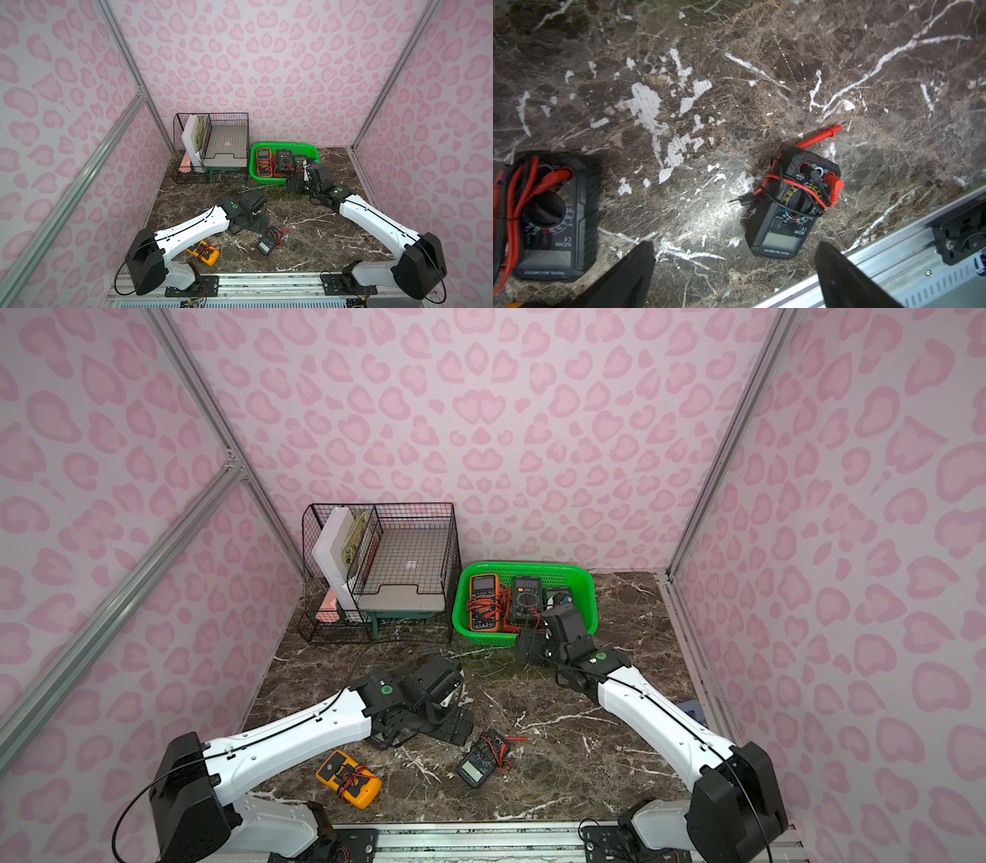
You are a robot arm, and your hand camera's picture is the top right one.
Figure out whether the dark multimeter seen at (791, 208) lies left or right of the hand. Answer: From the hand's current position, the dark multimeter seen at (791, 208) is to the right.
Can you confirm the red probe seen at (821, 136) lies to the right of the end effector? Write 1 for yes and 0 for no. Answer: 1
If the hand keeps moving straight where it points, how far until the fingertips are level with the red probe seen at (821, 136)? Give it in centimetres. Answer: To be level with the red probe seen at (821, 136), the gripper must still advance 12.9 centimeters.
How far forward, along the gripper's axis, is the dark multimeter seen at (791, 208) from the tips of the jaws? Give it in centimetres. Answer: Ignoring sideways offset, the dark multimeter seen at (791, 208) is ahead of the fingertips along the tool axis by 7.0 centimeters.
How far up or down in the gripper frame must the TCP shift to be aligned with the red probe seen at (821, 136)? Give it in centimetres. Answer: In the gripper frame, the vertical correction needed to align with the red probe seen at (821, 136) is 1.3 centimeters up.
